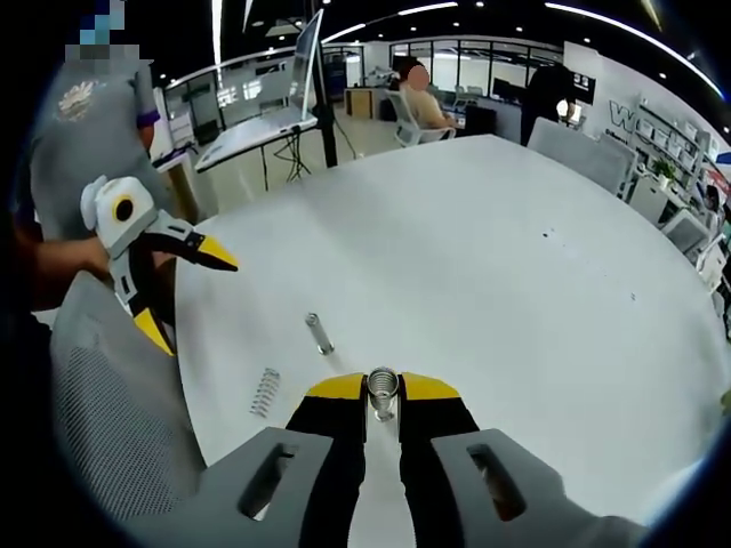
Point (x=468, y=372) has a depth from the camera of 21 cm.
The range from the camera to point (x=553, y=218) is 40 cm.
The photo places point (x=313, y=174) at a depth of 58 cm.
Seen from the camera, point (x=249, y=383) lies at a depth of 21 cm.
From where the picture was taken, point (x=536, y=150) is about 78 cm away.
The scene depth at point (x=401, y=359) is 23 cm.
The vector from point (x=583, y=282) to point (x=401, y=359) has a length of 31 cm.
From where the picture was taken, point (x=583, y=282) is about 28 cm away.
